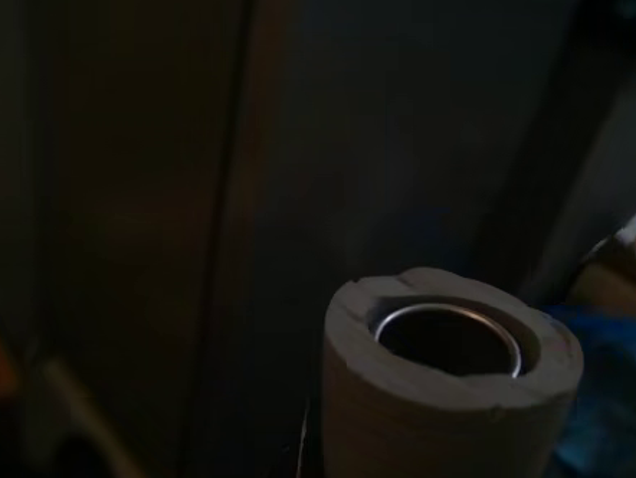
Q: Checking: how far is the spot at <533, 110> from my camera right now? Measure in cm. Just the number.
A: 84.3
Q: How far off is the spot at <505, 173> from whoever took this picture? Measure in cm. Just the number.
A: 88.6
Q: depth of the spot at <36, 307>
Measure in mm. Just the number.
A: 1043
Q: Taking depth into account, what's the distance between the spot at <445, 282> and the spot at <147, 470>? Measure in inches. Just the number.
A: 35.3
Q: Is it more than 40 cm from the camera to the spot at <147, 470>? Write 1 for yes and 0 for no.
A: 1
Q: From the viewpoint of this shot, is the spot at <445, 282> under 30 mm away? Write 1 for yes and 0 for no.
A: 0
